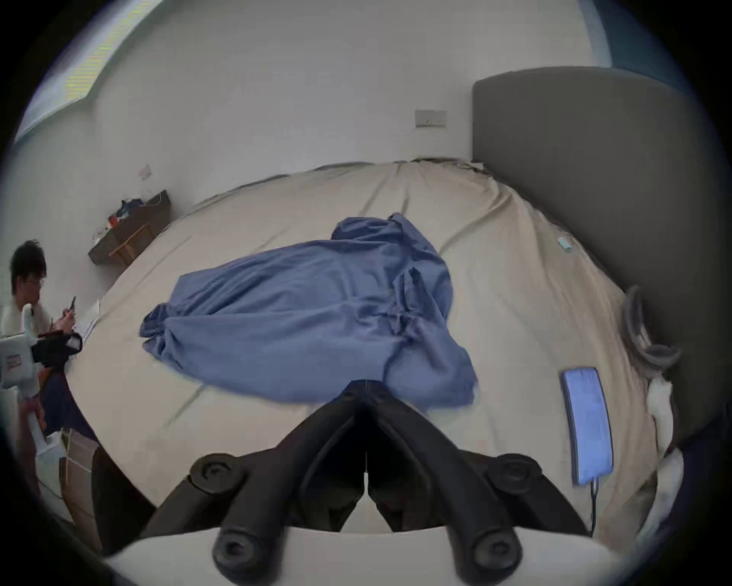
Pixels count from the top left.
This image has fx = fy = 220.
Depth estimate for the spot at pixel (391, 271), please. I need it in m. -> 0.365 meters
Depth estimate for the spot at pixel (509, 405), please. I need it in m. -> 0.199 meters
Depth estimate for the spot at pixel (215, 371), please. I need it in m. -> 0.259 meters
